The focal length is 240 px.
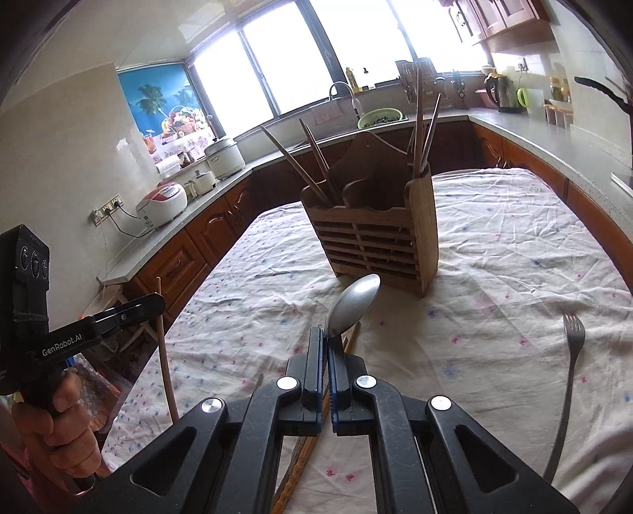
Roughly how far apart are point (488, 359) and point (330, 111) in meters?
1.960

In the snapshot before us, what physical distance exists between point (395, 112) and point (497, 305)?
5.180 feet

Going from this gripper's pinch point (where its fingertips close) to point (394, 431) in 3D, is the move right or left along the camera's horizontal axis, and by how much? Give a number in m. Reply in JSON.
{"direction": "right", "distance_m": 0.019}

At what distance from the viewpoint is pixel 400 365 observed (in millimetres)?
219

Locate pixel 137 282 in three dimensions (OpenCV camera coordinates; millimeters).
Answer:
(-785, 49, 818)

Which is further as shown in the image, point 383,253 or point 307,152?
point 307,152

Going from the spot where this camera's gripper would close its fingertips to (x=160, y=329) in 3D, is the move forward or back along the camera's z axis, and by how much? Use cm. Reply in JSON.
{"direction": "forward", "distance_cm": 3.5}

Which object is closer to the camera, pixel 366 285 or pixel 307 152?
pixel 366 285

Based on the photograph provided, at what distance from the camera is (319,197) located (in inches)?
11.86

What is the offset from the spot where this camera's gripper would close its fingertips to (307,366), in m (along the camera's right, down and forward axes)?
(-0.007, 0.001, -0.038)

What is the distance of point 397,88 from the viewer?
1.347m

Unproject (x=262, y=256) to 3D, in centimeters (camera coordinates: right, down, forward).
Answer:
(-12.5, -3.3, 50.6)

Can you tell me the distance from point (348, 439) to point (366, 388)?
14.9 cm

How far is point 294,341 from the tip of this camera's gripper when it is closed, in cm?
17.4

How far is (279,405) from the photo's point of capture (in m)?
0.070

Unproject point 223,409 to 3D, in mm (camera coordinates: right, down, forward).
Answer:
(-31, 43, 63)

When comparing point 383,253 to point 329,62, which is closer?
point 383,253

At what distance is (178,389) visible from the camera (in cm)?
28.3

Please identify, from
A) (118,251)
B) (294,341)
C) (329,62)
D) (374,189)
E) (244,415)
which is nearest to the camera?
(244,415)

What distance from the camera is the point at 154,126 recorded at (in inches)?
55.35

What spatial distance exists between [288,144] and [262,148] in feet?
0.931

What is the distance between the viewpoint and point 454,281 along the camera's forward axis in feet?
0.888

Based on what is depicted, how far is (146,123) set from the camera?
52.16 inches

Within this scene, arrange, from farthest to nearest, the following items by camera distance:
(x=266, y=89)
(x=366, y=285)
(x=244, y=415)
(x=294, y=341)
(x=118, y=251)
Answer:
(x=266, y=89) > (x=118, y=251) > (x=294, y=341) > (x=366, y=285) > (x=244, y=415)

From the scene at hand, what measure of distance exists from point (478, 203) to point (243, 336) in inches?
18.25

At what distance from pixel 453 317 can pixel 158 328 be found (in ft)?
0.937

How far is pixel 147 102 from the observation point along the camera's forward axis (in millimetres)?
1281
